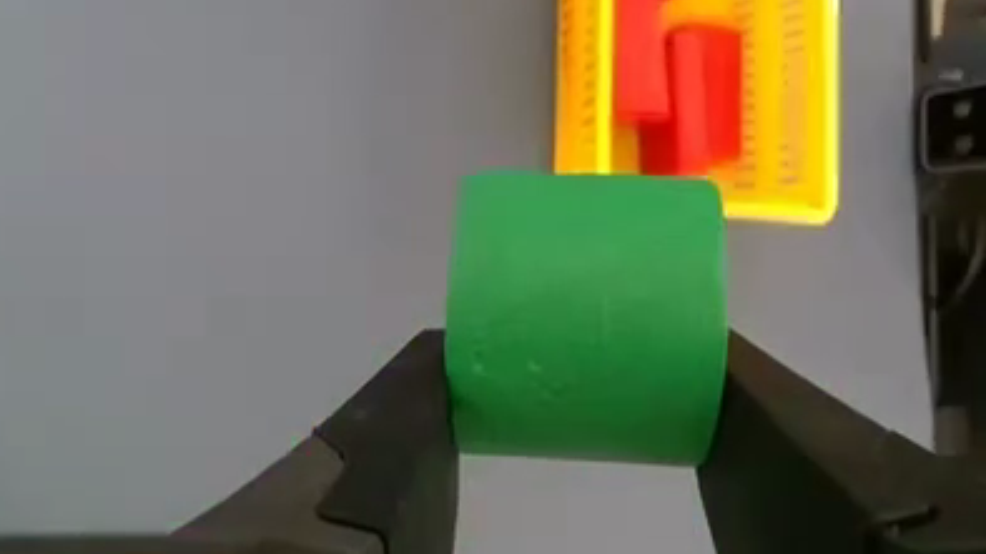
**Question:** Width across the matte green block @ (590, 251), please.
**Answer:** 3.2 cm

